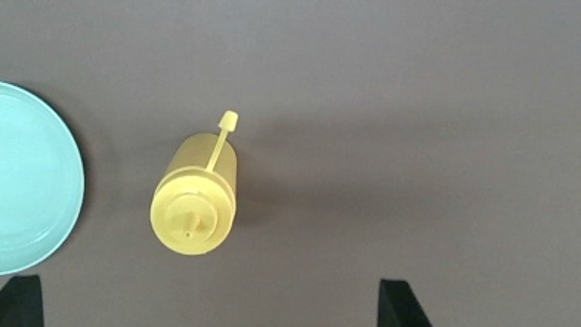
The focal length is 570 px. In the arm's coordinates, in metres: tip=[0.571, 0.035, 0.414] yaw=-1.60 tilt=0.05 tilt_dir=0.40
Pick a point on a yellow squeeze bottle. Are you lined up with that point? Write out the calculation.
Yellow squeeze bottle: pixel (195, 204)
Spot straight below the gripper: (247, 115)
Gap right in the image ≈ -0.034 m
Gap up in the image ≈ -0.044 m
Image right, in the arm's axes = (cos(yaw), sin(yaw)) = (cos(-1.60), sin(-1.60)) = (-0.029, -1.000)
Image up, in the arm's axes = (-sin(yaw), cos(yaw)) = (1.000, -0.029)
Move = gap right * image right + gap up * image up = -0.034 * (-0.029, -1.000) + (-0.044) * (1.000, -0.029) = (-0.043, 0.035) m
New position = tip + move = (0.571, 0.035) + (-0.043, 0.035) = (0.528, 0.070) m
Length of the move = sqrt((-0.043)^2 + 0.035^2) = 0.055 m
Lined up (within 0.02 m)? 0.055 >= 0.02, so no
